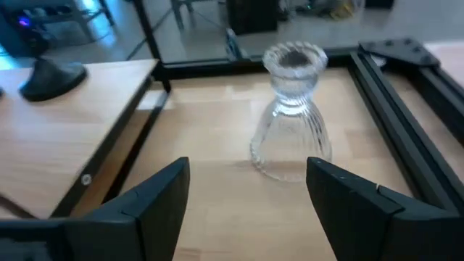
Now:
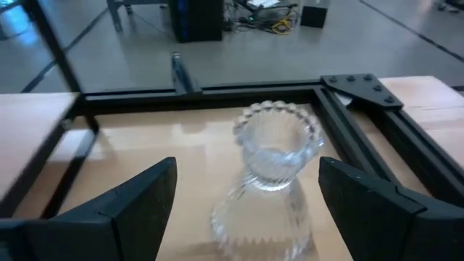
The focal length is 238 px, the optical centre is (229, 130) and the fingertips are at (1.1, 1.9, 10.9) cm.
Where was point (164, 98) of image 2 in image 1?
[220, 65]
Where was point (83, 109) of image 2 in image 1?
[160, 74]
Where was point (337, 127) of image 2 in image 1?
[369, 86]
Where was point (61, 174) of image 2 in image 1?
[146, 117]
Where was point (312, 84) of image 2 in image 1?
[350, 50]
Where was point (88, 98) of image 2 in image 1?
[164, 66]
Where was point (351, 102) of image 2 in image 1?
[386, 63]
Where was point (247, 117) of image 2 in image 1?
[274, 52]
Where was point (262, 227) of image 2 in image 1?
[291, 147]
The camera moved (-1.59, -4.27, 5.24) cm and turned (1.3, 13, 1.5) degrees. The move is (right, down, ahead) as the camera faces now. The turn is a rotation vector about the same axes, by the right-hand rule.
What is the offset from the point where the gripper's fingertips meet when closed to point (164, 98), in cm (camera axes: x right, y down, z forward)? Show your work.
Match in image 1: (220, 65)
Lens distortion: small
Without the rotation = (220, 65) rotated by (-1.3, -13, -1.5) degrees = (163, 70)
Shift in y = 70 - 98 = -28 px
Pixels from centre = 70 - 130 = -60 px
Depth = (focal length * move down - pixels from centre * move ahead) / shift = (238 * (-4.27) - (-60) * 5.24) / (-28) = (-1016.26 - (-314.4)) / (-28) = -701.86 / (-28) = 25.1 cm
Right of the camera = (x - centre x) * depth / focal length = (164 - 229) * 25.1 / 238 = -6.9 cm
Down from the camera = (y - centre y) * depth / focal length = (98 - 130) * 25.1 / 238 = -3.4 cm
From the fingertips = (right, down, depth) - fingertips = (-6.9, -3.4, 25.1) - (1.1, 1.9, 10.9) = (-8.0, -5.3, 14.2) cm
Is that point where the fingertips would close? no
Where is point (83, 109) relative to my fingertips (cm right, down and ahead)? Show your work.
Match in image 1: (160, 74)
Lens distortion: small
Without the rotation = (160, 74) rotated by (-1.3, -13, -1.5) degrees = (95, 77)
Shift in y = 77 - 109 = -32 px
Pixels from centre = 77 - 130 = -53 px
Depth = (focal length * move down - pixels from centre * move ahead) / shift = (238 * (-4.27) - (-53) * 5.24) / (-32) = (-1016.26 - (-277.72)) / (-32) = -738.54 / (-32) = 23.1 cm
Right of the camera: about -14.4 cm
Down from the camera: about -2.0 cm
From the fingertips = (right, down, depth) - fingertips = (-14.4, -2.0, 23.1) - (1.1, 1.9, 10.9) = (-15.5, -3.9, 12.2) cm
Is that point where the fingertips would close? no
